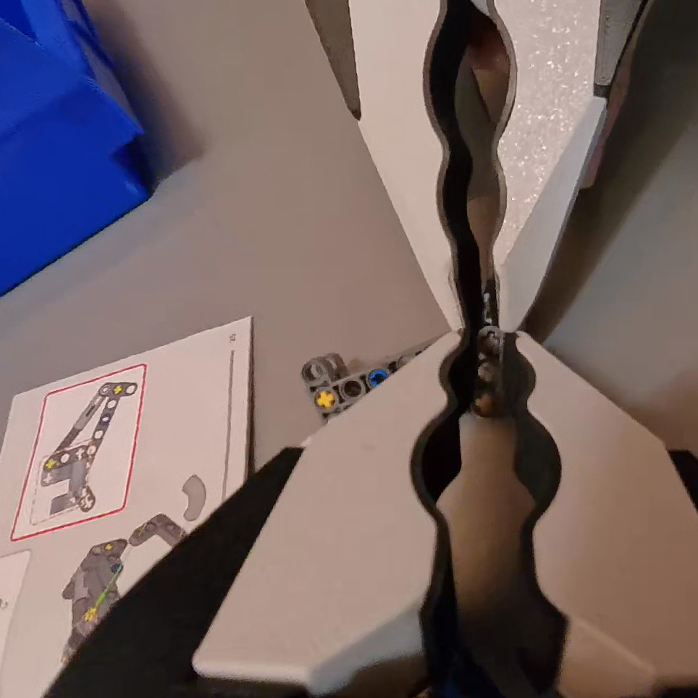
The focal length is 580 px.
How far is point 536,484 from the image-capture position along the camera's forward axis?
97 millimetres

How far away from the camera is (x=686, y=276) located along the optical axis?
0.162m

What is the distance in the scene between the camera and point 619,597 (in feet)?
0.208

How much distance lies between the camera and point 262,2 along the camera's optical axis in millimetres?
348

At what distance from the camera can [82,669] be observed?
7.0 centimetres

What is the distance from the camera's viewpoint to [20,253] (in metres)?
0.293

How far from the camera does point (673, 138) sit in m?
0.189

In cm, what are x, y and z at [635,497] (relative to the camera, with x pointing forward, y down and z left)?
(7.8, 2.2, -4.3)

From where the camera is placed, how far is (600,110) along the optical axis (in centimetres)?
13.0

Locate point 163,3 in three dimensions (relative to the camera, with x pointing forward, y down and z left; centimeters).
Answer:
(39.0, -19.4, 9.5)

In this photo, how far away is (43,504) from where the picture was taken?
0.746ft
